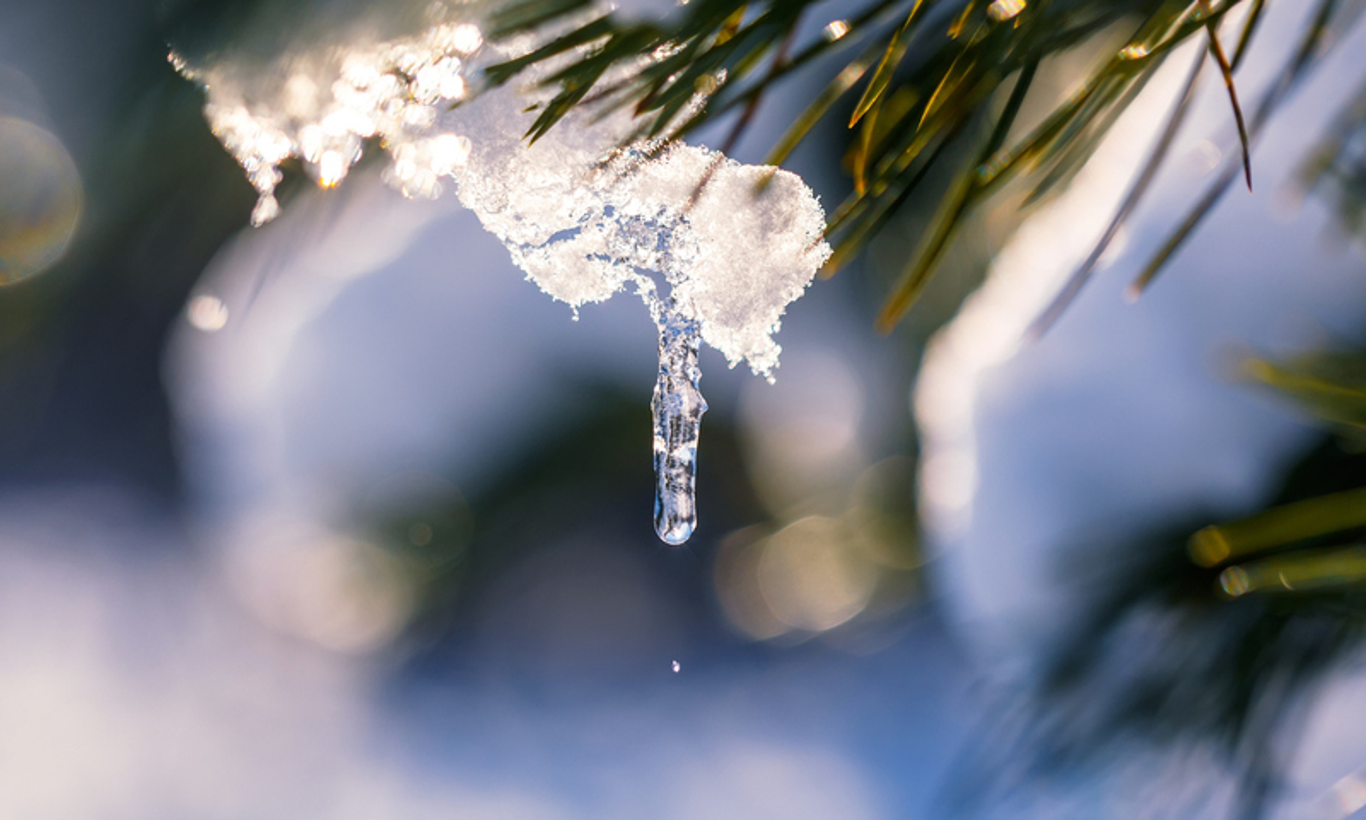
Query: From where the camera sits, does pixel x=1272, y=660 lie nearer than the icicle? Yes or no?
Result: No.
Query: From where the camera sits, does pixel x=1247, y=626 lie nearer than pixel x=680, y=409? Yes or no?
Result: No.
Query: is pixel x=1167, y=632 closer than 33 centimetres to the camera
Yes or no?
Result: Yes.
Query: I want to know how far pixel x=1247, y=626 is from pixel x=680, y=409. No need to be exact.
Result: About 10 centimetres.
